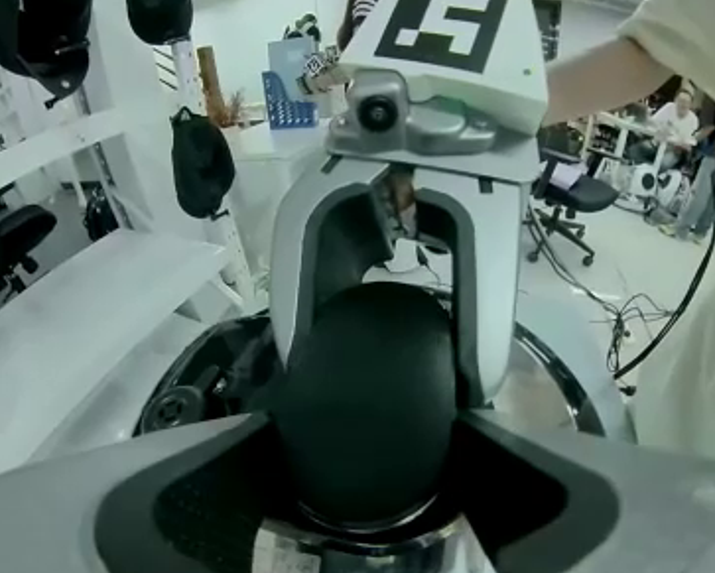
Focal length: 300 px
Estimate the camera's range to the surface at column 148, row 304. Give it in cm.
62.9 cm
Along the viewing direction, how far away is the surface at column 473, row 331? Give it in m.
0.101 m
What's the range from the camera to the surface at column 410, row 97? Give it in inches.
4.5 in
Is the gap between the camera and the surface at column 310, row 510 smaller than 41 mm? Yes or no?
no
